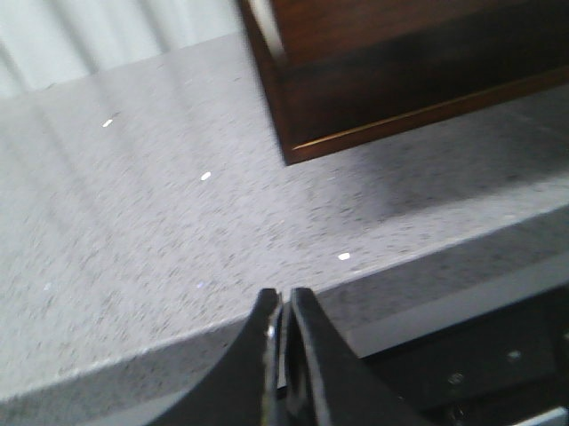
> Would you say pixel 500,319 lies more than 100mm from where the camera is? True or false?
True
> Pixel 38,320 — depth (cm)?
24.9cm
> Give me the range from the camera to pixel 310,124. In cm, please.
30.8cm
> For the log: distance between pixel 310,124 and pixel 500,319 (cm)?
17.8cm
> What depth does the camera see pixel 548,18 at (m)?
0.311m
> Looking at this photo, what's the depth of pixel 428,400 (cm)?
31.1cm
